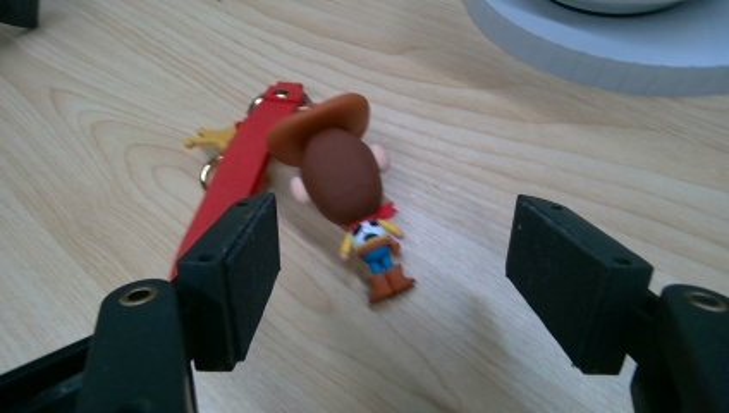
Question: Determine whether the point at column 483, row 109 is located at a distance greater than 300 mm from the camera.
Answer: no

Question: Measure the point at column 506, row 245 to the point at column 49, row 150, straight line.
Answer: 207 mm

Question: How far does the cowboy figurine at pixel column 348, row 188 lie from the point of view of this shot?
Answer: 122 mm

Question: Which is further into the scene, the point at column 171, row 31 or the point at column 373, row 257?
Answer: the point at column 171, row 31

